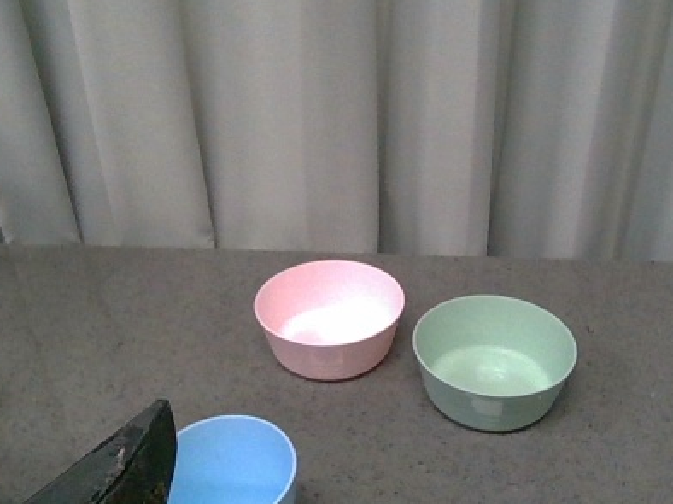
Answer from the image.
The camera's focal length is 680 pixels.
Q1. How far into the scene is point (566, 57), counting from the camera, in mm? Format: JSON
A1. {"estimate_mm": 611}

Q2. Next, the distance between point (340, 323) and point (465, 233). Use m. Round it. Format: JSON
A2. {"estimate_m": 0.18}

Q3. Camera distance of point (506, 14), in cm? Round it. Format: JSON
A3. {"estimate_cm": 60}

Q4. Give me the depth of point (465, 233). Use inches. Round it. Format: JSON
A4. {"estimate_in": 27}

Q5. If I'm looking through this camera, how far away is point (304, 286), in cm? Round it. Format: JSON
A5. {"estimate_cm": 60}

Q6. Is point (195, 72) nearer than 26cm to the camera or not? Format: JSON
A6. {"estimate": false}

